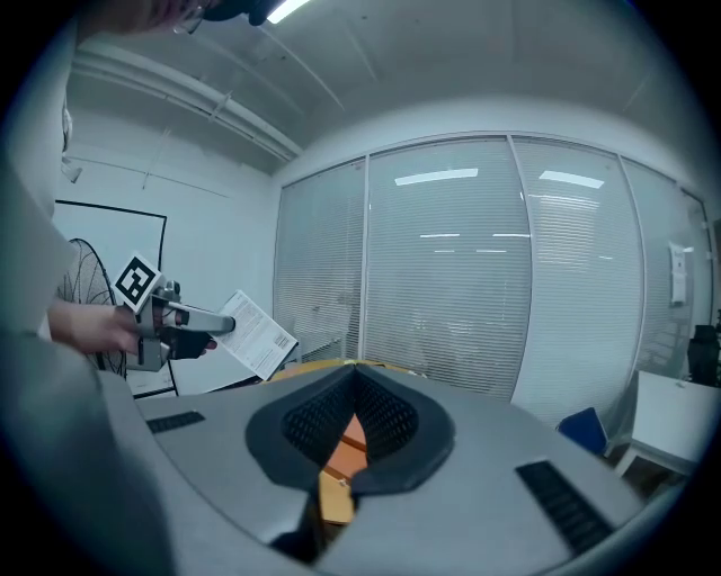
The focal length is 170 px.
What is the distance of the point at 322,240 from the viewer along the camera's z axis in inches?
57.18

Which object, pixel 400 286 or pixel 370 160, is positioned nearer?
pixel 400 286

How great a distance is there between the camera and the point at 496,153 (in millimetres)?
806

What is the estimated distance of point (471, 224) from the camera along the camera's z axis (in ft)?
3.018

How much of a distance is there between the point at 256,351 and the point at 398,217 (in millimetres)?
1157

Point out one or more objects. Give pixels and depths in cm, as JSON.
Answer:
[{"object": "package", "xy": [258, 332], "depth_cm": 25.2}]

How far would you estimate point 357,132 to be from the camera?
131.0 centimetres

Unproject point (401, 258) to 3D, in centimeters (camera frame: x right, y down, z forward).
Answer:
(28.3, -17.6, 113.1)

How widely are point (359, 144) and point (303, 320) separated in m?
1.714

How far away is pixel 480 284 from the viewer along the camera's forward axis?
0.900 metres

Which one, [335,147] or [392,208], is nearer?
[392,208]

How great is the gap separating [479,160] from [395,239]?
0.825 m

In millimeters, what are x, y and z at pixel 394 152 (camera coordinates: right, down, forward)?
(279, -1053, 1149)

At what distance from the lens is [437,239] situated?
1021 mm

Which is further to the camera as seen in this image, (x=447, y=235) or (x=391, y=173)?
(x=391, y=173)

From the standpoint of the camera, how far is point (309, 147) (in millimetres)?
1591

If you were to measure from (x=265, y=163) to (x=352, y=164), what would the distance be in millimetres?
1310

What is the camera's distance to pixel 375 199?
4.005 ft
